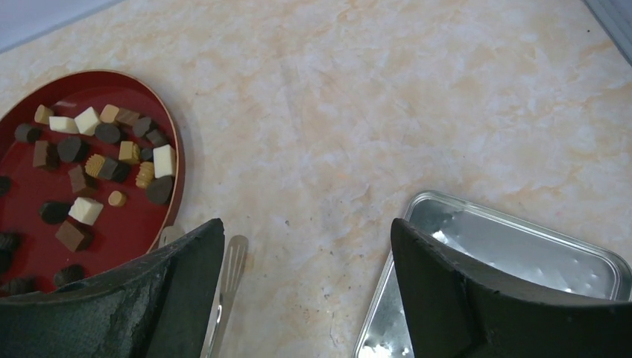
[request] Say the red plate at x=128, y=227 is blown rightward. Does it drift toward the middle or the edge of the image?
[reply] The middle.
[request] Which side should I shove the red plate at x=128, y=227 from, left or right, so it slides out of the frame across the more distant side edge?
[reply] Left.
